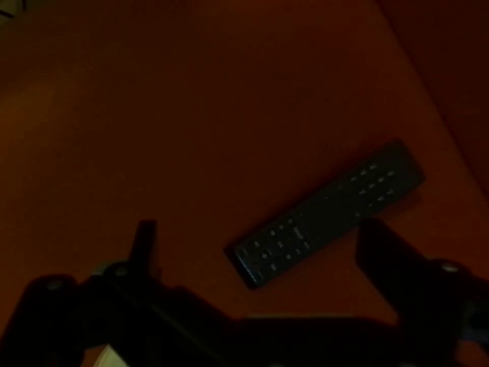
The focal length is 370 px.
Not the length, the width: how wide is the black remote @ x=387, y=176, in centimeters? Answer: 4.3cm.
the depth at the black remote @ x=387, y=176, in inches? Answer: 12.9in.
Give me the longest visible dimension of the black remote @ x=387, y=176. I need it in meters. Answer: 0.182m.
